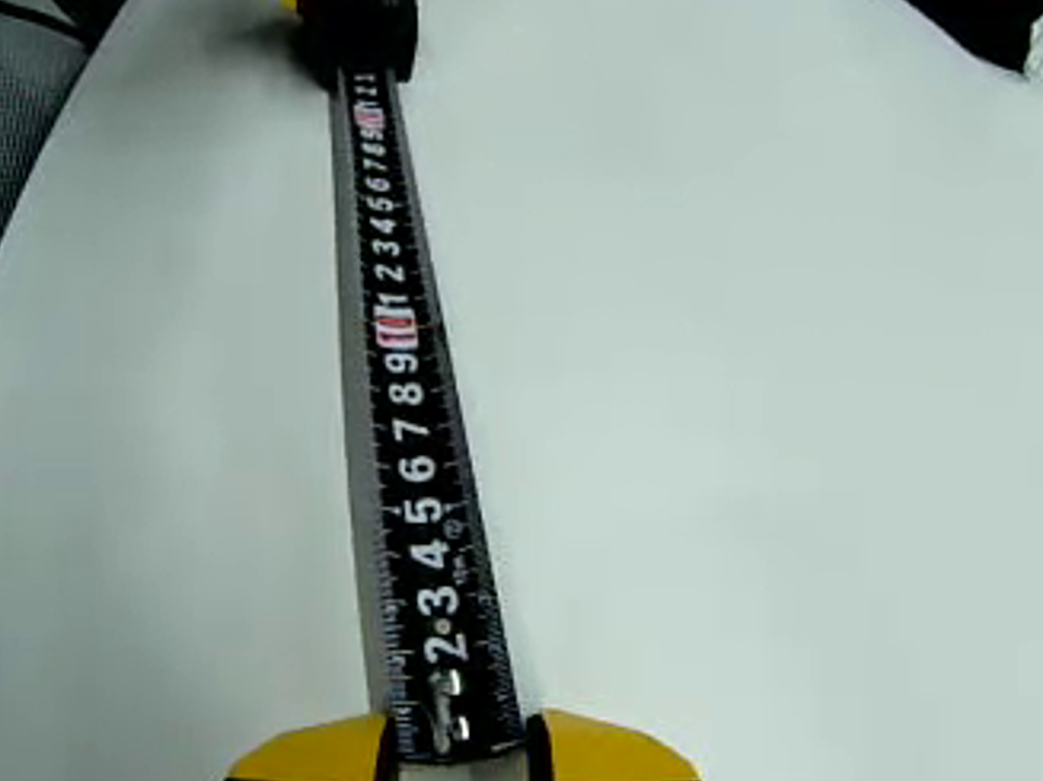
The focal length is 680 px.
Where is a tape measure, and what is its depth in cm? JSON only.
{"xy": [451, 702], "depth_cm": 11.7}
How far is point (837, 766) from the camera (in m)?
0.119
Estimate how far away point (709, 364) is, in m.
0.178
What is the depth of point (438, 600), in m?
0.133
